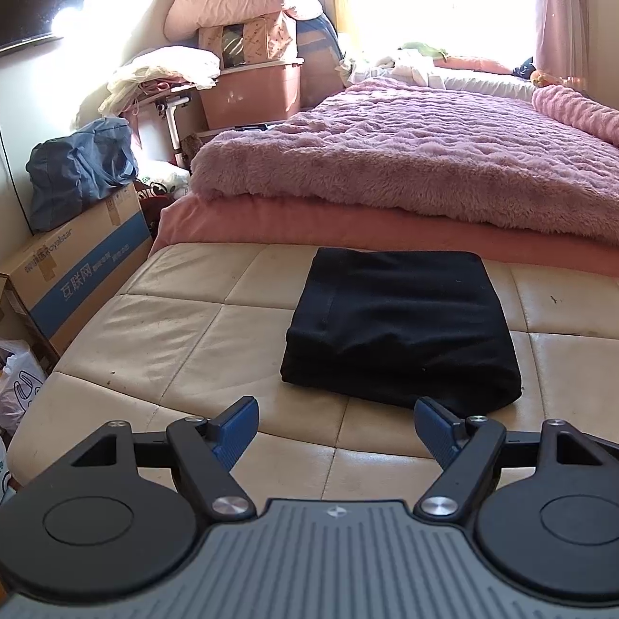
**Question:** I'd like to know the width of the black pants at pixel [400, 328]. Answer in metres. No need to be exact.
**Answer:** 0.23 metres.

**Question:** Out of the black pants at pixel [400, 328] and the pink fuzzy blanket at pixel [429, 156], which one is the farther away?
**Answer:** The pink fuzzy blanket.

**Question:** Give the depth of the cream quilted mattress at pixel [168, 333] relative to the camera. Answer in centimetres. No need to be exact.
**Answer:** 42 centimetres.

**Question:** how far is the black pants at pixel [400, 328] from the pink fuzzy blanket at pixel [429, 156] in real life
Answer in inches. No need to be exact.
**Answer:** 14 inches.

